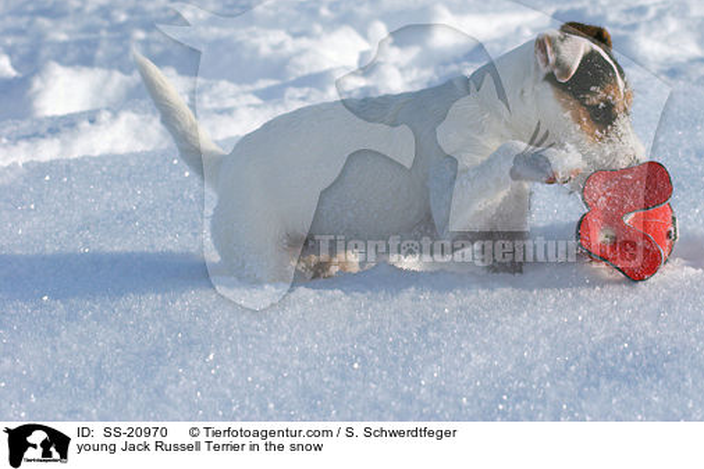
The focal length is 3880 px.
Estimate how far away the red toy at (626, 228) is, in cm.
297.1
